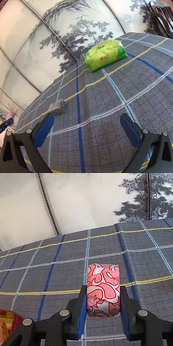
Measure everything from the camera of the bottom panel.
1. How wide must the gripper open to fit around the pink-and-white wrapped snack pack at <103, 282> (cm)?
Approximately 2.9 cm
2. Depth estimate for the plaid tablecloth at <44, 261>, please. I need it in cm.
Approximately 37.2 cm
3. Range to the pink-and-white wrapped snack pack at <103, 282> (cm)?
Approximately 10.7 cm
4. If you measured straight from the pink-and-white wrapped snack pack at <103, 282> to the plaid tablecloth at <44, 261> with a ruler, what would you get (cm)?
Approximately 32.8 cm
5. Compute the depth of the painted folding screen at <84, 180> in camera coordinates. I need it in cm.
Approximately 48.0 cm
